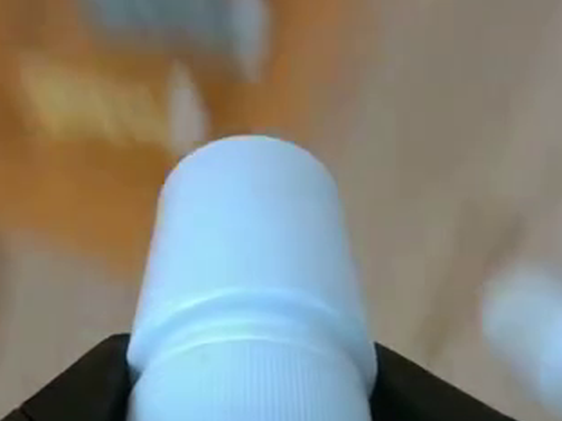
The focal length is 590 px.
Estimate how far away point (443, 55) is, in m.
0.221
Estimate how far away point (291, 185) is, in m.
0.107
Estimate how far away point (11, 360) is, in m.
0.264
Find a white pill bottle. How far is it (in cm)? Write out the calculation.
Position in the image: (246, 300)
Edge pixels: (129, 353), (374, 353)
Apparent size = 374 − 129 = 245 px
True size ≈ 3.8 cm
Depth = focal length × true size ÷ apparent size = 590 × 3.8 ÷ 245 = 9.2 cm
